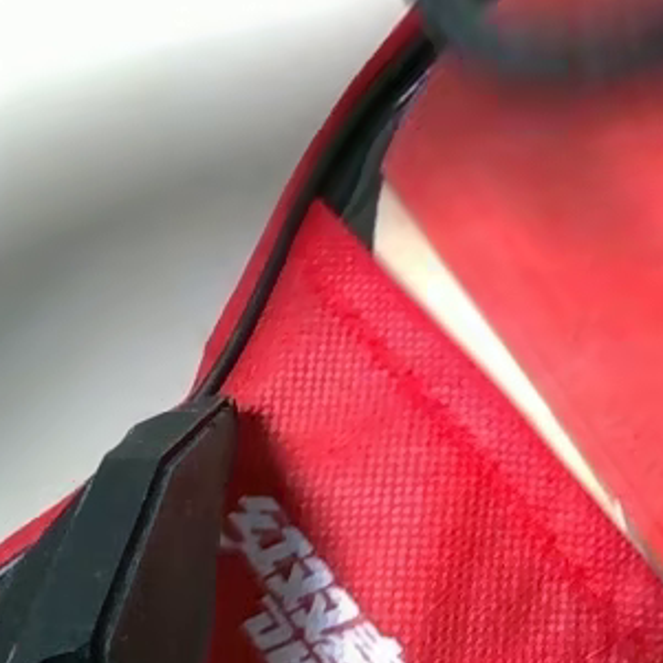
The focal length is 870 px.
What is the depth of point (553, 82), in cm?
14.3
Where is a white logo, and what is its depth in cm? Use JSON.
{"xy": [311, 613], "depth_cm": 12.4}
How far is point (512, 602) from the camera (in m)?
0.120
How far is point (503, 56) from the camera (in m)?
0.146
